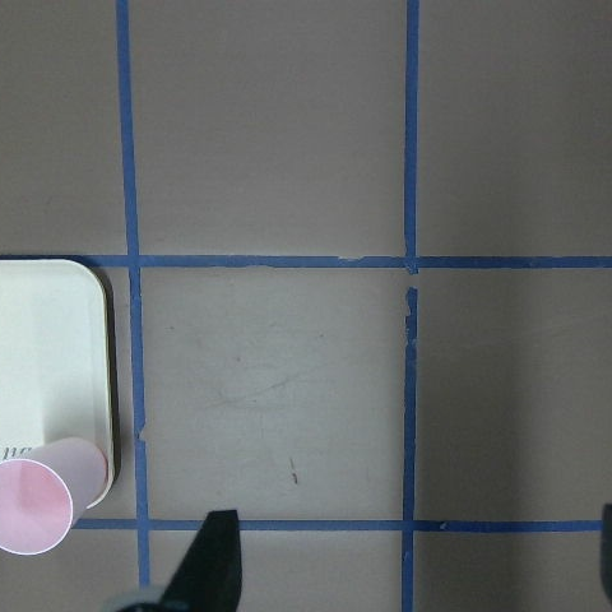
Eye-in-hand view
Aligning the TCP with the cup at pixel x=35, y=494 requires a shift to the left.
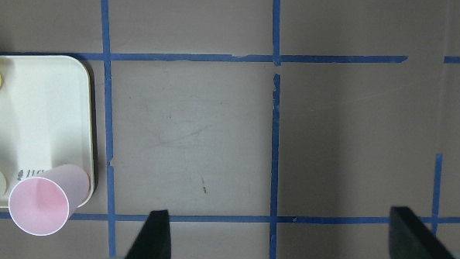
Aligning the TCP with the cup at pixel x=43, y=200 requires a shift to the left.
